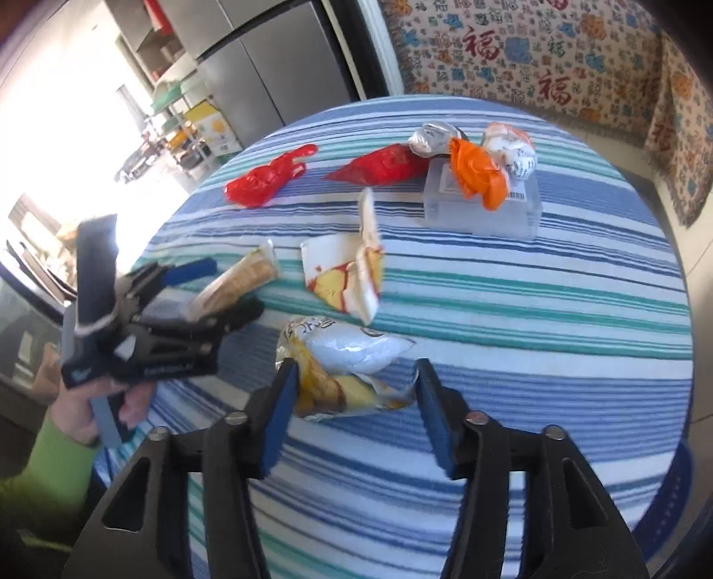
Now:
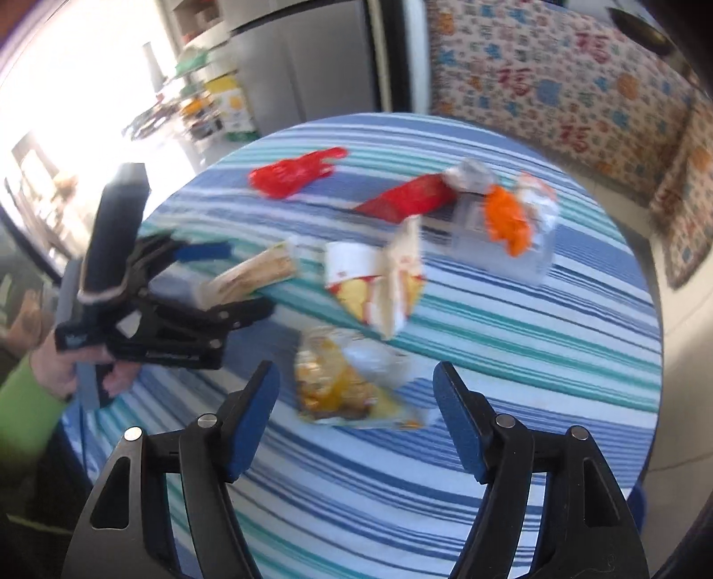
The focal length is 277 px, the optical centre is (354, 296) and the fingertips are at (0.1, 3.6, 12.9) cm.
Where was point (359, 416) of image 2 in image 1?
[338, 410]
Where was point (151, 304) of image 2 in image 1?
[145, 327]
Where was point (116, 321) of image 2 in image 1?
[114, 348]
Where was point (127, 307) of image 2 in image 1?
[122, 333]
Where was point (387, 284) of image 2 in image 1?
[356, 267]
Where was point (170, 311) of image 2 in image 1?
[163, 329]
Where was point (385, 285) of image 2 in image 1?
[356, 269]
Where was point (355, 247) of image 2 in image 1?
[331, 238]
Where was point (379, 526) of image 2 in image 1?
[385, 527]
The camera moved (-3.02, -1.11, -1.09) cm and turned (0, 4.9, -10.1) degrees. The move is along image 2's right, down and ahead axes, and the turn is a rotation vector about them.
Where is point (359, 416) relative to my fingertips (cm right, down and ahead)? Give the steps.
Match in image 1: (338, 410)
Lens distortion: small
Without the rotation = (338, 410) rotated by (0, -4.9, 10.1) degrees = (294, 405)
Parallax in x = 294 − 359 = -65 px
Pixels from centre = 294 − 354 = -60 px
Depth = (focal length × move right − pixels from centre × move ahead) / parallax = (277 × (-3.02) − (-60) × (-1.09)) / (-65) = (-836.54 − 65.4) / (-65) = -901.94 / (-65) = 13.9 cm
Right of the camera ≈ 0.3 cm
Down from the camera ≈ 6.4 cm
From the fingertips = (right, down, depth) − fingertips = (0.3, 6.4, 13.9) − (0.1, 3.6, 12.9) = (0.2, 2.8, 1.0) cm
If I closed now, would that point be between the fingertips? no
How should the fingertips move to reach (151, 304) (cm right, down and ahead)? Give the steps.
Match in image 1: (145, 327)
Lens distortion: too large to triangulate
Depth ≈ 14.5 cm
Right of the camera ≈ -13.2 cm
Down from the camera ≈ 0.5 cm
From the fingertips = (right, down, depth) − fingertips = (-13.2, 0.5, 14.5) − (0.1, 3.6, 12.9) = (-13.3, -3.1, 1.6) cm
If I closed now, would that point be between the fingertips? no
